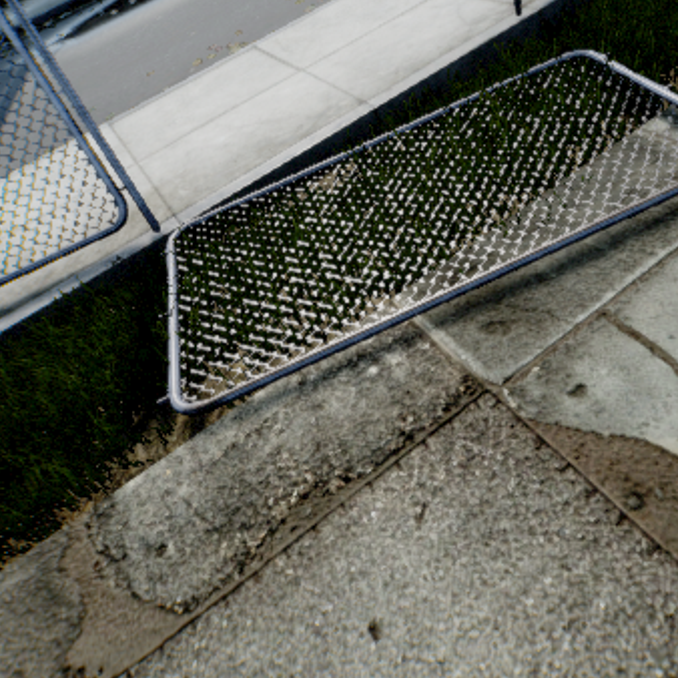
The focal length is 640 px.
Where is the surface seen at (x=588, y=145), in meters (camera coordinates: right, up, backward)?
(1.71, 1.32, -4.11)

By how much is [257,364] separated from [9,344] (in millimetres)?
2245

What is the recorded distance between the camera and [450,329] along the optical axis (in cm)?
335

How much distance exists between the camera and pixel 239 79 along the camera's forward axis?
6.83 m

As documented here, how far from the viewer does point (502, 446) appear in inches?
110

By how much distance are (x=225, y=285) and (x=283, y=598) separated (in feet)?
7.05

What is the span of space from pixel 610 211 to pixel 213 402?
2.44m

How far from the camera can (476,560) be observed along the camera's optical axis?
2.53 metres

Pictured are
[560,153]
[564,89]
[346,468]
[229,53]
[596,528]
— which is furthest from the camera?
[229,53]

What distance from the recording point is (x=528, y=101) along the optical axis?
4.49 metres

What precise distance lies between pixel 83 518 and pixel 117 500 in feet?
0.60

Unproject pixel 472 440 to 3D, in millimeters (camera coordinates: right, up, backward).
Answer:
(608, -441, -2874)

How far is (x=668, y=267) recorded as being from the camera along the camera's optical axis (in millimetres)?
3071

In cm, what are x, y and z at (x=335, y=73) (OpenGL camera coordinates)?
(-1, 261, -608)

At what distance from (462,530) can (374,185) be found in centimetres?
285

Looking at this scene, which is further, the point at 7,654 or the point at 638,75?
the point at 638,75

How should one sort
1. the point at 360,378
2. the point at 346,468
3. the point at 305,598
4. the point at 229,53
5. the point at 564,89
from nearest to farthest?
1. the point at 305,598
2. the point at 346,468
3. the point at 360,378
4. the point at 564,89
5. the point at 229,53

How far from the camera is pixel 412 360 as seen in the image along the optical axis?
10.9ft

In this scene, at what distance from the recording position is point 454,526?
8.69 ft

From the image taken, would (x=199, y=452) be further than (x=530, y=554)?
Yes

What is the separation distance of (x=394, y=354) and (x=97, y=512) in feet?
5.51

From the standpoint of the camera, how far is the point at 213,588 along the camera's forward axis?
2900mm

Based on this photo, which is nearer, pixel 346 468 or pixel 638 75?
pixel 346 468
